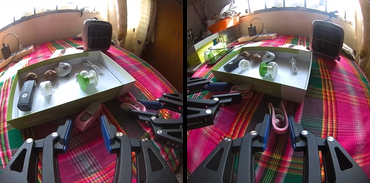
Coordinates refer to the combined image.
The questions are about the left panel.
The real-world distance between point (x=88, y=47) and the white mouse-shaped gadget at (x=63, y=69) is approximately 164 mm.
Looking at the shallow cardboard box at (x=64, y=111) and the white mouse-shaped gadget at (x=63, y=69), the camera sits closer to the shallow cardboard box.
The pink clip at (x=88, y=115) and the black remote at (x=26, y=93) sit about 118 mm from each other.
